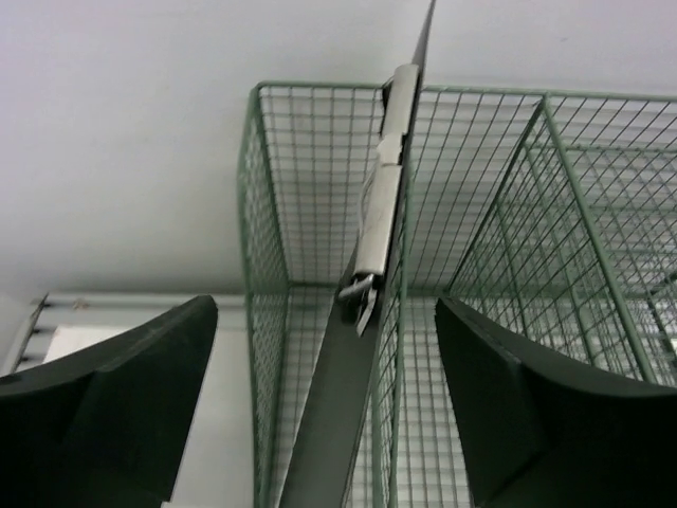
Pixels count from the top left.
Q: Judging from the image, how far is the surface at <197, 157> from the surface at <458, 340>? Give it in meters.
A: 0.252
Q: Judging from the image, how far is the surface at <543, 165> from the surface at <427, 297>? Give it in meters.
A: 0.217
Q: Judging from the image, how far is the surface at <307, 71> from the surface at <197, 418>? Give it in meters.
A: 0.307
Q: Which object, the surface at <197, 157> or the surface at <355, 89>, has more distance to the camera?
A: surface at <197, 157>
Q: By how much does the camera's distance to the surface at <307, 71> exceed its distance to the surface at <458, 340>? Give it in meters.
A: 0.126
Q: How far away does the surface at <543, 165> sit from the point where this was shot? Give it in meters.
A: 0.260
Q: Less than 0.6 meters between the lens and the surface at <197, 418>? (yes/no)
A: Yes
